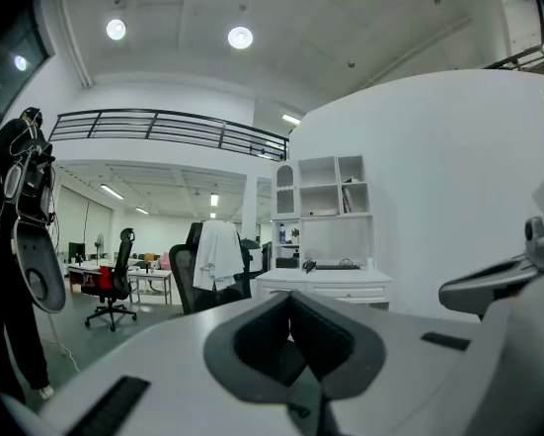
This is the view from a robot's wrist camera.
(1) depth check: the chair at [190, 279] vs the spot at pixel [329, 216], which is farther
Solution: The spot at pixel [329, 216], I'd say.
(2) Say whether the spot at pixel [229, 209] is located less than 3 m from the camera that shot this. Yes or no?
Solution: No
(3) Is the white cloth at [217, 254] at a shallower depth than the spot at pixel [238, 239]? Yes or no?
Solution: Yes
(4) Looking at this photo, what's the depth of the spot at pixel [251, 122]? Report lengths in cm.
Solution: I'd estimate 353.2 cm.
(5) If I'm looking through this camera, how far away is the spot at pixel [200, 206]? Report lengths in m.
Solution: Maybe 5.088 m.
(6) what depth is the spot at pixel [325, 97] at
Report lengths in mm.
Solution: The spot at pixel [325, 97] sits about 3775 mm away.
